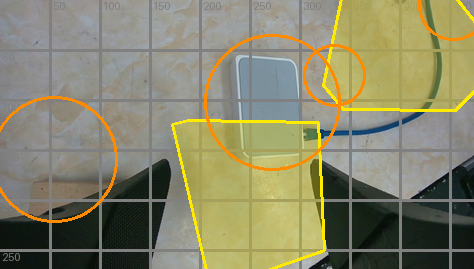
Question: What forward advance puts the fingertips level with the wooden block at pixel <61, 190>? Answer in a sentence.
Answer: The fingertips would come level with the wooden block at pixel <61, 190> after a forward move of 5 millimeters.

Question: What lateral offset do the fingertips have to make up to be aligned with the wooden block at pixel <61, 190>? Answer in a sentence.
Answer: The arm's lateral step to align the jaws with the wooden block at pixel <61, 190> is 140 millimeters to the left.

